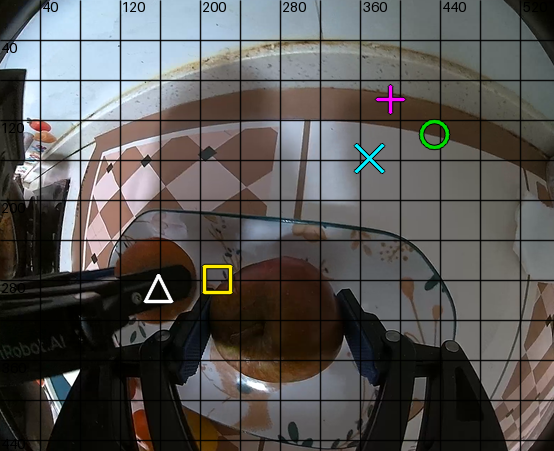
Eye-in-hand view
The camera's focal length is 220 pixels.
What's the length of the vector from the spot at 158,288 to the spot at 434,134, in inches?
Somewhere around 8.3 inches.

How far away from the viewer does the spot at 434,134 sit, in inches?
Around 5.0 inches.

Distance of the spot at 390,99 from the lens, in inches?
That's 5.5 inches.

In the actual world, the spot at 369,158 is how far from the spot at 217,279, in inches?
Somewhere around 5.4 inches.

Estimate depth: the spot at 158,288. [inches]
Estimated at 3.5 inches.

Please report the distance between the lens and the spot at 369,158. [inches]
Somewhere near 5.5 inches.

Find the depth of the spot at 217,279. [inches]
Somewhere near 5.8 inches.

